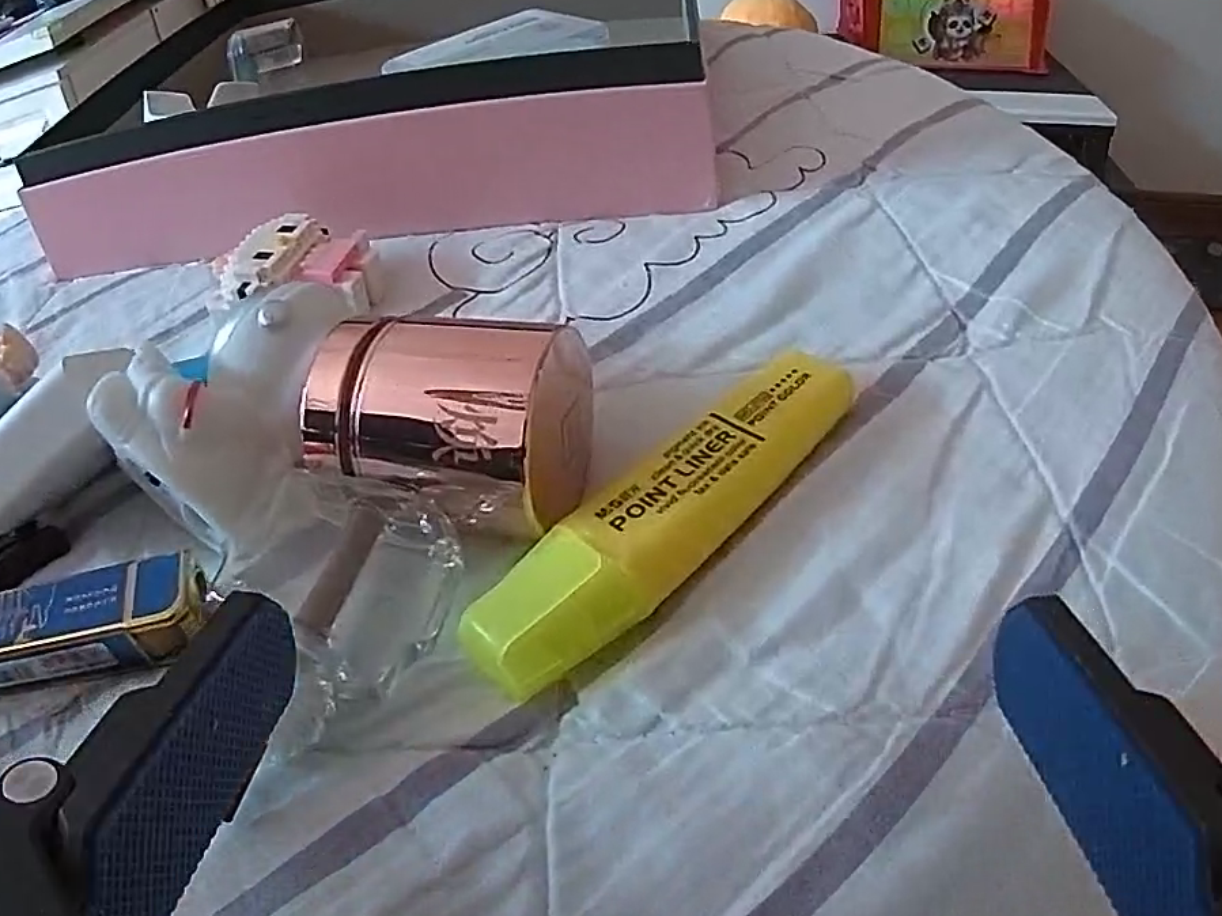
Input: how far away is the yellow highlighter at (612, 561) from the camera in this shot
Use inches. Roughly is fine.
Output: Approx. 6 in.
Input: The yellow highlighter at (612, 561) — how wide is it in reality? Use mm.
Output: Approx. 24 mm.
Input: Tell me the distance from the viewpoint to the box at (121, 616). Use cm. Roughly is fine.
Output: Approx. 15 cm.
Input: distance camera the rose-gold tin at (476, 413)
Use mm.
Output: Approx. 159 mm.
